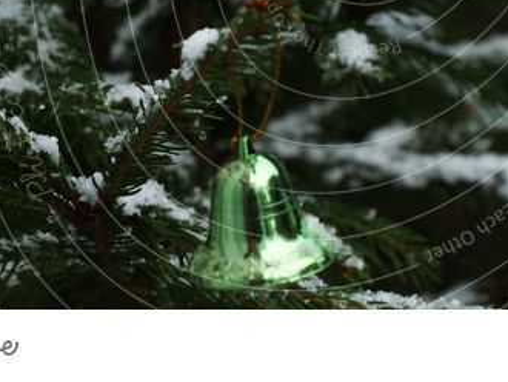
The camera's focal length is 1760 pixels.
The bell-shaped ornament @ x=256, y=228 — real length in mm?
50 mm

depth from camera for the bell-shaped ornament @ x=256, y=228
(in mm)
595 mm

